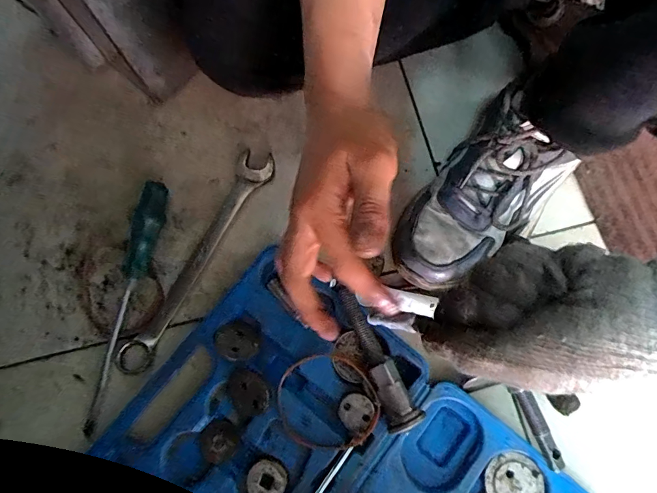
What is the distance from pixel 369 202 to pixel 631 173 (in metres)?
0.357

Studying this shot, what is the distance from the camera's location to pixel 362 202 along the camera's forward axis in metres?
0.230

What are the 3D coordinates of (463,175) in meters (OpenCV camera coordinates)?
(0.121, -0.064, 0.362)

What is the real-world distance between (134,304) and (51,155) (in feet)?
0.640

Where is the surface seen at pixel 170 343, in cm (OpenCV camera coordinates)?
(-15.3, 9.3, 39.0)

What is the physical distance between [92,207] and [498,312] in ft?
1.333

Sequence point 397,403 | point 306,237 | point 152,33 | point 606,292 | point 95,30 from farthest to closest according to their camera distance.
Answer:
point 95,30 → point 152,33 → point 397,403 → point 306,237 → point 606,292

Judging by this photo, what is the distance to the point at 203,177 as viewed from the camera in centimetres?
43.4

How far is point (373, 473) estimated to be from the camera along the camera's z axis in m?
0.346

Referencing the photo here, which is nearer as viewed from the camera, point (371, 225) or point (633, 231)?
point (371, 225)

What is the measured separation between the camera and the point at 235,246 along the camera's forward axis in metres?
0.418

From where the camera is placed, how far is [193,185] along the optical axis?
431 mm

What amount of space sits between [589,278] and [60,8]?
508 millimetres

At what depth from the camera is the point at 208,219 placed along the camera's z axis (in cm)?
42.5

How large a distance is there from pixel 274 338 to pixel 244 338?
1.10 inches

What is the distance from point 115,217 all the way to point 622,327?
439 millimetres

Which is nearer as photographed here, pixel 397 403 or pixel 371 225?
pixel 371 225

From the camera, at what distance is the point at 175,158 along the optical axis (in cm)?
44.2

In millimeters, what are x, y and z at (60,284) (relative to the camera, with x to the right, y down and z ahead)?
(-268, 38, 404)

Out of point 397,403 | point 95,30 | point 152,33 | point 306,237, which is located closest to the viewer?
point 306,237

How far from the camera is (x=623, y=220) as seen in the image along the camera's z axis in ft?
1.349

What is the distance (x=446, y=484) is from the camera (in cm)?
34.9

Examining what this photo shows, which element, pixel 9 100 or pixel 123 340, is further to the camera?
pixel 9 100
